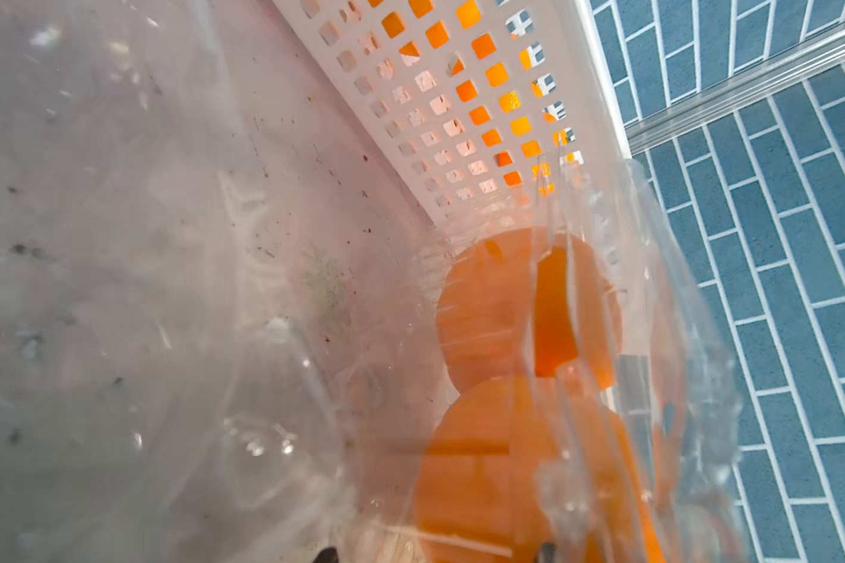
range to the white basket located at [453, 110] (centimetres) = 18.3
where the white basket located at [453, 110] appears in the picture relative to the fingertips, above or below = above
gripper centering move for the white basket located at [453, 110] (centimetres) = 0.7 right / 8.7 up
